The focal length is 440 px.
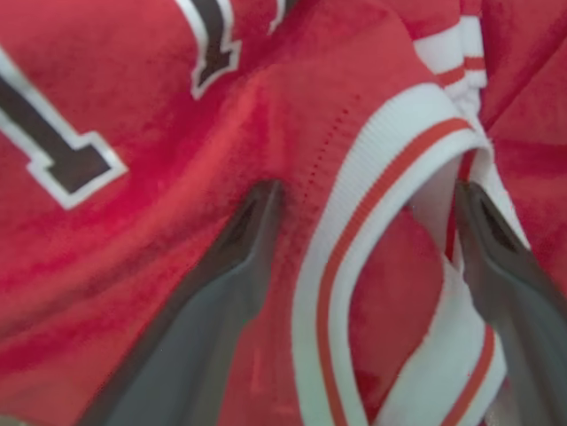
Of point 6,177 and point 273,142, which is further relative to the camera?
point 273,142

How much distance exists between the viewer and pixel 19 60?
0.231ft

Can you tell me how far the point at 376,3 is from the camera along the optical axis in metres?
0.097

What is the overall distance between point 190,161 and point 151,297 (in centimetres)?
3.1

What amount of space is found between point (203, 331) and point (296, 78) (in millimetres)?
58

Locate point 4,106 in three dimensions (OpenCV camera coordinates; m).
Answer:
(-0.044, -0.017, 0.073)

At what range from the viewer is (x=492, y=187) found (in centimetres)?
9.8

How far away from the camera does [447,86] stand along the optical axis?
0.323 ft

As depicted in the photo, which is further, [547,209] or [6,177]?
[547,209]

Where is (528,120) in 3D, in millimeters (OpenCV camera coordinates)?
(62, -23, 100)

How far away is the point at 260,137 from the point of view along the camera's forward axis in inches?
3.98

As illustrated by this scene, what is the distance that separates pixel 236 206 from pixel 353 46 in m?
0.046

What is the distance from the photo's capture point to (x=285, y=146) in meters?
0.101

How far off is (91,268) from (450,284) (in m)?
0.077

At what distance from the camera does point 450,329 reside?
0.321ft

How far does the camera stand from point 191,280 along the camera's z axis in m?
0.080

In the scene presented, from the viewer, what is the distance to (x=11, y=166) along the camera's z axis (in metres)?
0.081

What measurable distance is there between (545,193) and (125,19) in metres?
0.102

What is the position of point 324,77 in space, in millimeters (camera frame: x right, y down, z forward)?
(9, -31, 96)

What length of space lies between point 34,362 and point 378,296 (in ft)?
0.239
